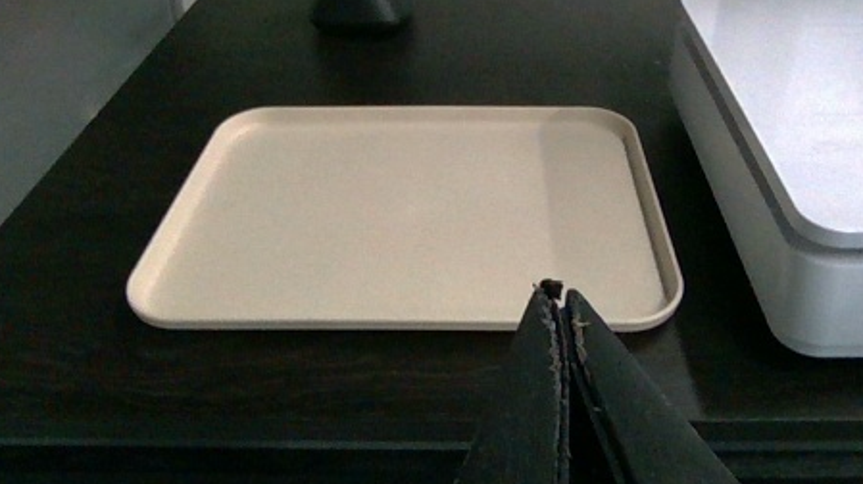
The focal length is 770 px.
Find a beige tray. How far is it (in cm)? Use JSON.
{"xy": [316, 219], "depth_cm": 48.6}
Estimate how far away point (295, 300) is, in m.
0.424
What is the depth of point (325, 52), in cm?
69.2
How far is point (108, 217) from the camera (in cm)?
49.0
